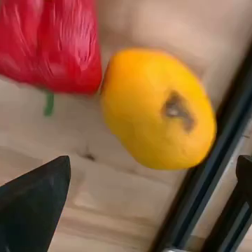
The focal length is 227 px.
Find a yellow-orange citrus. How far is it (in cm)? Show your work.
Location: (158, 108)
Opposite edges: (113, 56), (202, 160)
Size in the image = √((202 - 113)² + (160 - 56)²) = 137 px
True size ≈ 8.7 cm
Depth = focal length · true size / size in the image = 227 · 8.7 / 137 = 14.4 cm
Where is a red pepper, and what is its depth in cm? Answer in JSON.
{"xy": [45, 45], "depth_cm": 11.2}
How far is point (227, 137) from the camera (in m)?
0.19
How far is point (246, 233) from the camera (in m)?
0.22
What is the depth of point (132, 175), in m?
0.20
